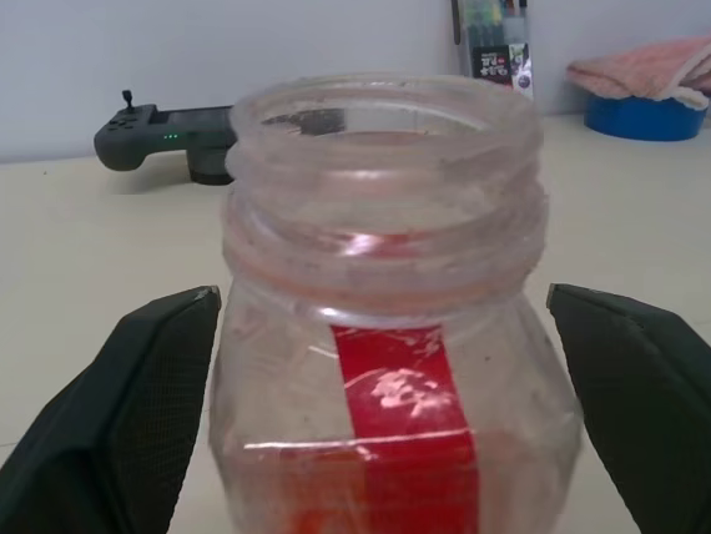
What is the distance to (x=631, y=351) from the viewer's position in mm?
74

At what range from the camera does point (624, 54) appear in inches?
22.08

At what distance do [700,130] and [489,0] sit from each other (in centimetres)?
28.9

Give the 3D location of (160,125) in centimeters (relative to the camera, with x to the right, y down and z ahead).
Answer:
(-17.3, -12.6, 43.1)

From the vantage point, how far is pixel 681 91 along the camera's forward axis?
0.504 meters

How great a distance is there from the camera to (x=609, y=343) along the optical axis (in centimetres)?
8.0

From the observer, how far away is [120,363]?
0.066 m

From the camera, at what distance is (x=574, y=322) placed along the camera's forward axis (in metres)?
0.092

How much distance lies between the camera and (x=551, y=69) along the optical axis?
0.612 meters

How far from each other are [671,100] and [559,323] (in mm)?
541

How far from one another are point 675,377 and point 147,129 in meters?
0.446

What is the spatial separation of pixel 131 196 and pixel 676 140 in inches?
22.34

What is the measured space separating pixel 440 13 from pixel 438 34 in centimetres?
2.2

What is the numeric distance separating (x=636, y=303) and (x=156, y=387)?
77 mm

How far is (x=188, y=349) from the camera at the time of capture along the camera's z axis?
0.271ft

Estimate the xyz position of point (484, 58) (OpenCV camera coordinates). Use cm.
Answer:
(14.0, -22.8, 53.4)

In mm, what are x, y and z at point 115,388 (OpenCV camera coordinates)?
(-30, 15, 62)

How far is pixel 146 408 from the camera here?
0.066 m
